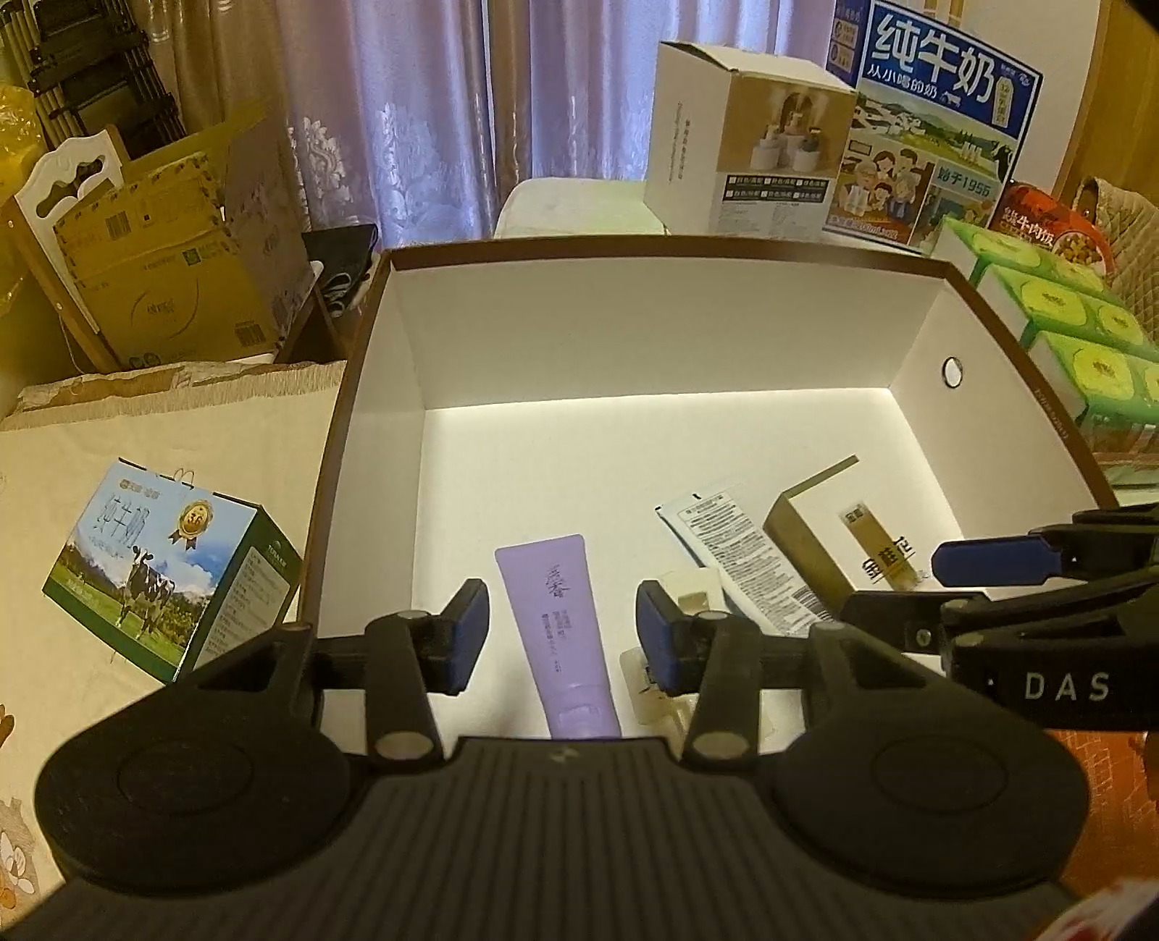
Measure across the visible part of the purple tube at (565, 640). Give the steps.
Real span ~ 3.4 cm
Endpoints: (524, 649), (599, 634)
Apparent span = sqrt((599 - 524)**2 + (649 - 634)**2) = 76 px
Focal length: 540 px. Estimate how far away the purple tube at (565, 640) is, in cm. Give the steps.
Depth = focal length * real span / apparent span = 540 * 3.4 / 76 = 24.2 cm
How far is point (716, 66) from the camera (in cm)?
32.0
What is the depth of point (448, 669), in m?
0.102
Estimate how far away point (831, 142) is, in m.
0.364
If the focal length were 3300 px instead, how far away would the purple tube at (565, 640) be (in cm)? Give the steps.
Depth = focal length * real span / apparent span = 3300 * 3.4 / 76 = 147.6 cm
